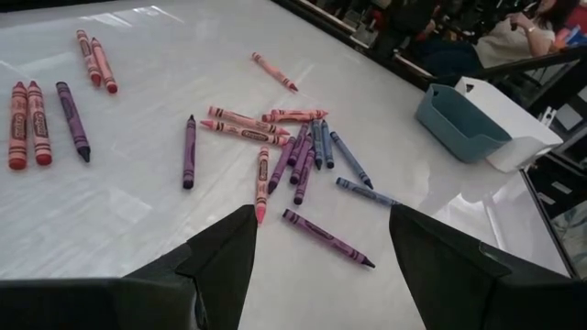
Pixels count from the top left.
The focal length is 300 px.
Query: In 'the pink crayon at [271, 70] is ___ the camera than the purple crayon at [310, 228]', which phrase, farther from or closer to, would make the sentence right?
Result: Farther from.
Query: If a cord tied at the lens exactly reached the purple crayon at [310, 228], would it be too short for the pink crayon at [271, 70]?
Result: Yes.
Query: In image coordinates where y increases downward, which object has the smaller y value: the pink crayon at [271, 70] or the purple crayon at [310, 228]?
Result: The pink crayon.
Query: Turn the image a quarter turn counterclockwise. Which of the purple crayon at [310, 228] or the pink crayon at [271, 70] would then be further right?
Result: The purple crayon.
